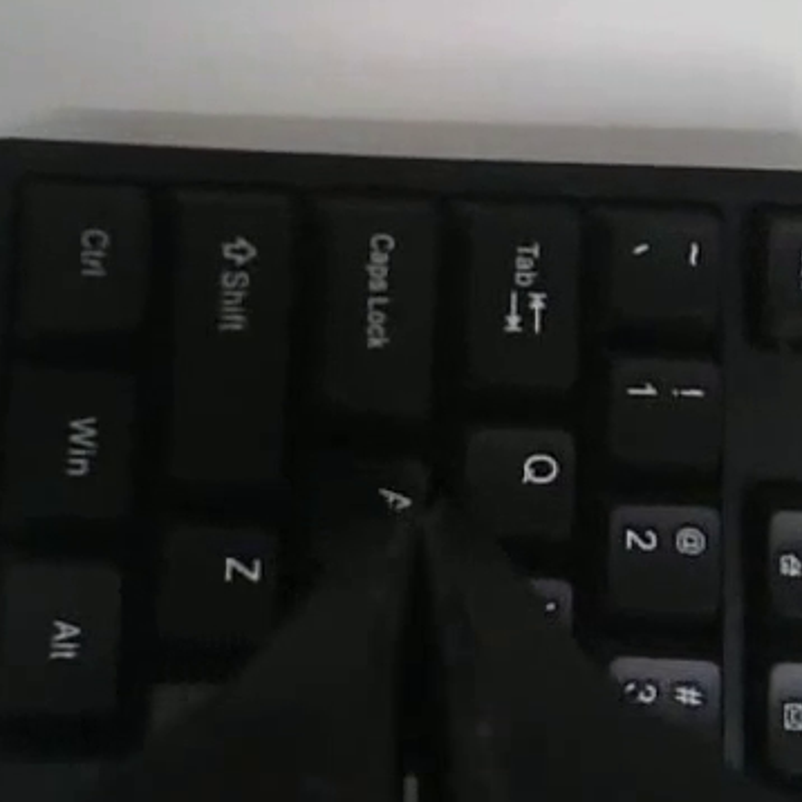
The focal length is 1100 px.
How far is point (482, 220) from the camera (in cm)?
14.7
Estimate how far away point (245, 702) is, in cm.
7.6
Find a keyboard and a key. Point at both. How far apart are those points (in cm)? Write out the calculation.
Keyboard: pixel (664, 372), depth ≈ 14.5 cm
Key: pixel (231, 234), depth ≈ 14.5 cm
Gap across the image ≈ 6.0 cm
Depth gap = 14.5 − 14.5 = 0.0 cm
Distance = √(gap across the image² + depth gap²) = √(6.0² + 0.0²) = 6.0 cm
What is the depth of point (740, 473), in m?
0.145
